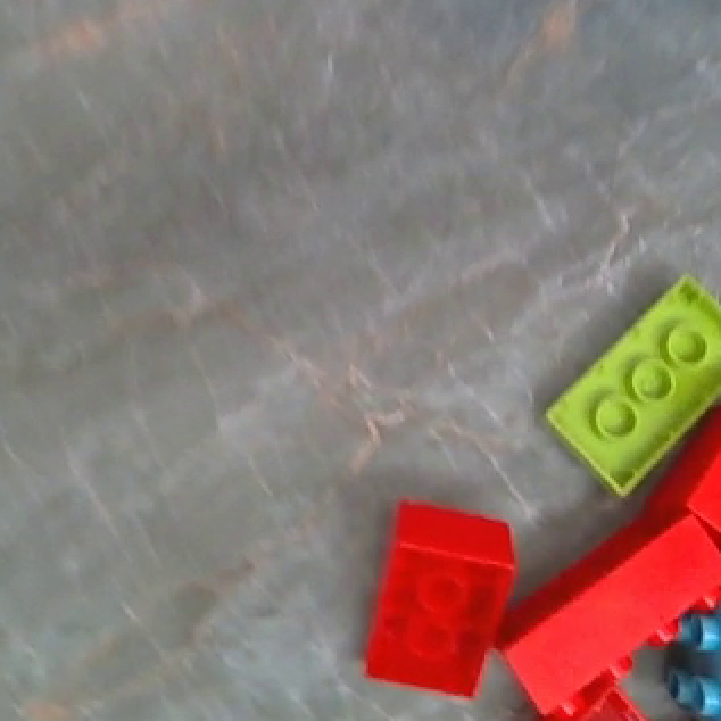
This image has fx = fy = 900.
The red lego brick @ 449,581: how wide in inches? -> 1.3 inches.
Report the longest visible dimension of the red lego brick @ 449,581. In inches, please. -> 2.0 inches.
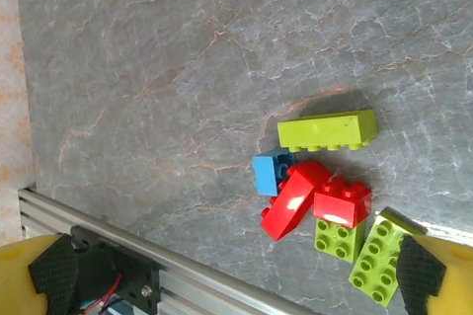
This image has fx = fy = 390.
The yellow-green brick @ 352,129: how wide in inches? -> 1.0 inches.
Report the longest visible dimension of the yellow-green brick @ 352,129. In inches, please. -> 2.7 inches.
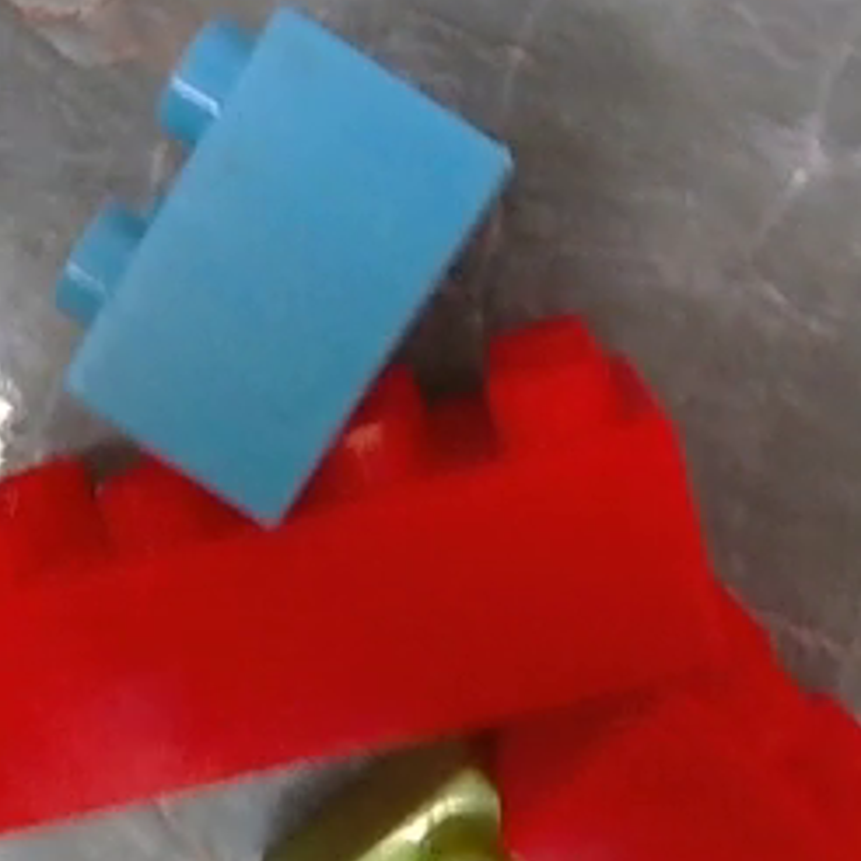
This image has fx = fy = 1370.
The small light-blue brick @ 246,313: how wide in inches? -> 0.8 inches.
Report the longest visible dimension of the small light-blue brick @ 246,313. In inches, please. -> 1.2 inches.
